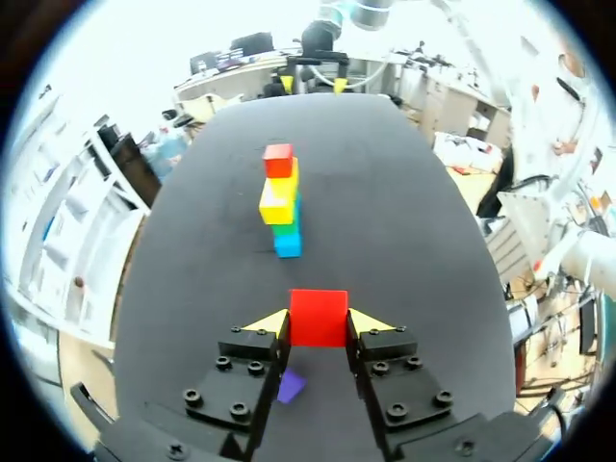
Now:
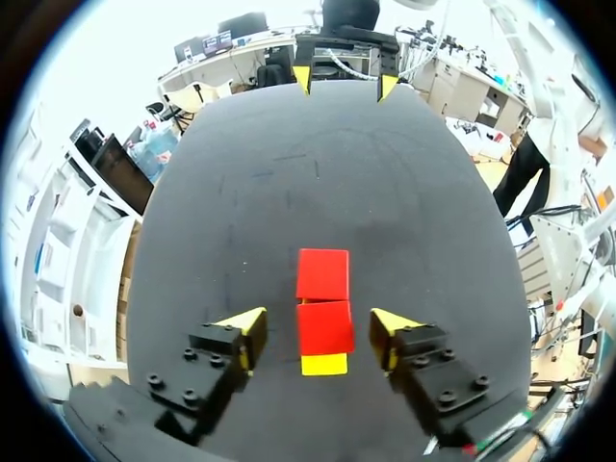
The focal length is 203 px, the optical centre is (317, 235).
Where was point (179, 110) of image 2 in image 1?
[192, 119]
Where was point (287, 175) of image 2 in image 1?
hidden
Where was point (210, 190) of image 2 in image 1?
[221, 158]
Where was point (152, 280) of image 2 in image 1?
[167, 213]
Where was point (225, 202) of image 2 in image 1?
[231, 164]
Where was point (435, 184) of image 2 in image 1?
[386, 154]
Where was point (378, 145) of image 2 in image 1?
[345, 133]
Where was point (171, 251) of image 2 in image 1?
[187, 194]
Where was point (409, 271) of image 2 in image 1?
[355, 200]
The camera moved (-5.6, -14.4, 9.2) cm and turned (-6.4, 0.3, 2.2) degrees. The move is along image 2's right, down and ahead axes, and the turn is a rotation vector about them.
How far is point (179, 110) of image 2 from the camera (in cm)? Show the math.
Same point in image 1: (192, 119)
Lens distortion: too large to triangulate
Depth ~ 135.8 cm
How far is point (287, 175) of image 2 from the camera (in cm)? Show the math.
Same point in image 1: hidden, so can't triangulate
Depth ~ 31.2 cm
